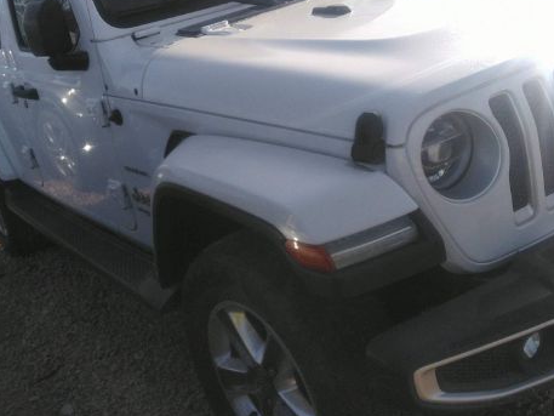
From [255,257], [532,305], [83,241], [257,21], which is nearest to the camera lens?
[532,305]

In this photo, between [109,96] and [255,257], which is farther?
[109,96]

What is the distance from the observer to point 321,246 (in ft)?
6.43

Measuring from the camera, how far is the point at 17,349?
4.24m

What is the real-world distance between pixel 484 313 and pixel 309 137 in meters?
0.70

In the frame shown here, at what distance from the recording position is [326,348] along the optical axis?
2.13m

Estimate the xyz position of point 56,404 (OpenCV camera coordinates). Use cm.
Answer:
(-103, 92, 366)

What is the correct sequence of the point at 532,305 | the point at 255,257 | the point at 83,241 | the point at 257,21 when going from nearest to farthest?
the point at 532,305 < the point at 255,257 < the point at 257,21 < the point at 83,241

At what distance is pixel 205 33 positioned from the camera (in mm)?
3067

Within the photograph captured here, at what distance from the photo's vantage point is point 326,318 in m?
2.16

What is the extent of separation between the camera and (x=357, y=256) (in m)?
1.99

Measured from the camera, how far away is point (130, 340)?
401 centimetres

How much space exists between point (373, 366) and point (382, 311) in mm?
271

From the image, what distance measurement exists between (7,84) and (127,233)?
127cm

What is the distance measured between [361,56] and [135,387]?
201cm

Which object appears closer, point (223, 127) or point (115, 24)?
point (223, 127)

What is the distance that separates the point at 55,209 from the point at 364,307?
2.60m

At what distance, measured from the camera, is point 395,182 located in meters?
2.05

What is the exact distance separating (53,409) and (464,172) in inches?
93.4

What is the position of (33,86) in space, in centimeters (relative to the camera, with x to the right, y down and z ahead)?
(-122, -61, 385)

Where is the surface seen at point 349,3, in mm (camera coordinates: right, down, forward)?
(298, -840, 3094)

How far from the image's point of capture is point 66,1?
3.31 meters
